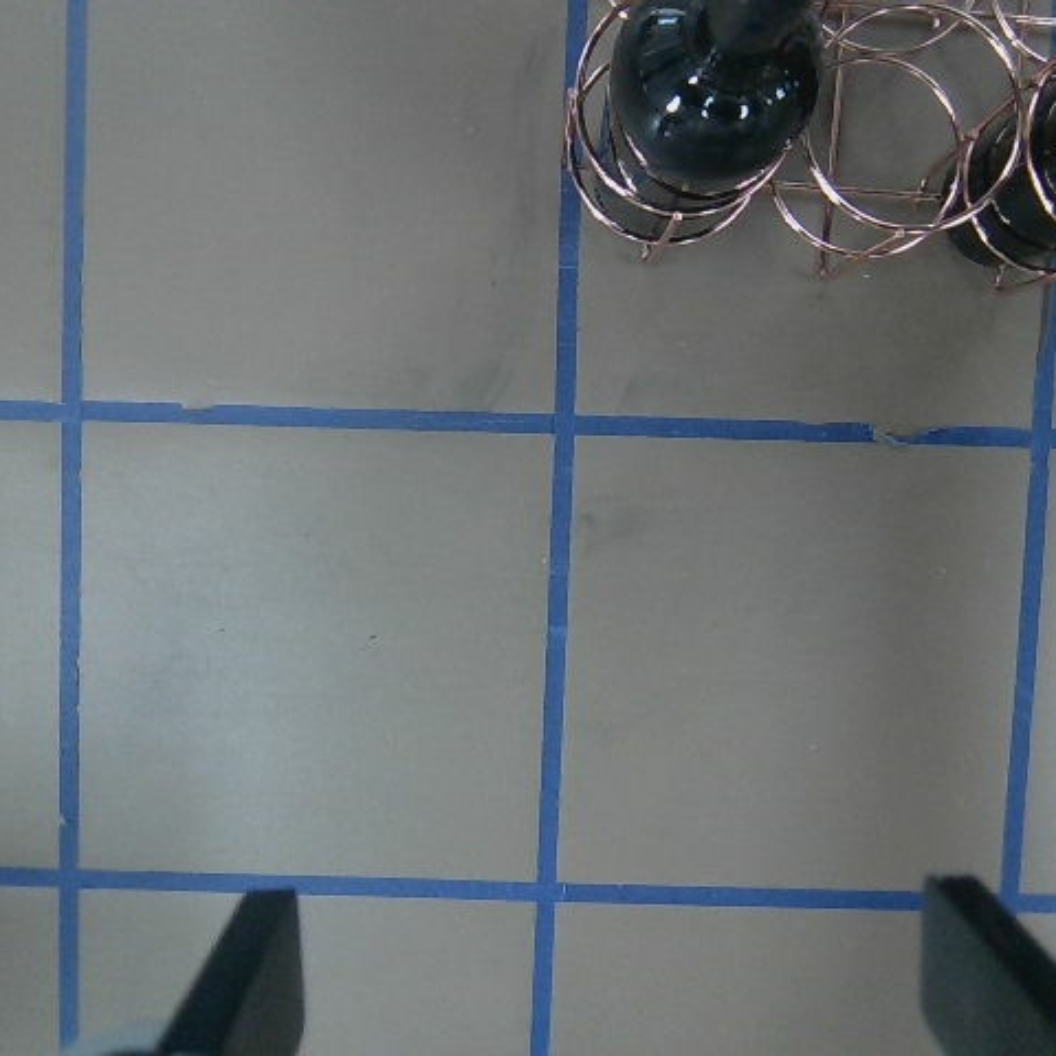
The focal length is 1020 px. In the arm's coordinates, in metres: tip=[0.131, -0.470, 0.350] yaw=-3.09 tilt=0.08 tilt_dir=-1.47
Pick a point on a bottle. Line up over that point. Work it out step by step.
Bottle: at (716, 78)
Going straight down, the gripper lands at: (558, 632)
Gap right in the picture ~ 0.048 m
Gap up in the picture ~ 0.194 m
Picture right, in the arm's axes = (cos(yaw), sin(yaw)) = (cos(-3.09), sin(-3.09)) = (-0.999, -0.052)
Picture up, in the arm's axes = (-sin(yaw), cos(yaw)) = (0.052, -0.999)
Move = gap right * picture right + gap up * picture up = 0.048 * (-0.999, -0.052) + 0.194 * (0.052, -0.999) = (-0.038, -0.196) m
Goal = tip + move = (0.131, -0.470) + (-0.038, -0.196) = (0.093, -0.666) m
Length of the move = sqrt((-0.038)**2 + (-0.196)**2) = 0.200 m
Already lined up (within 0.02 m)? 0.200 >= 0.02, so no
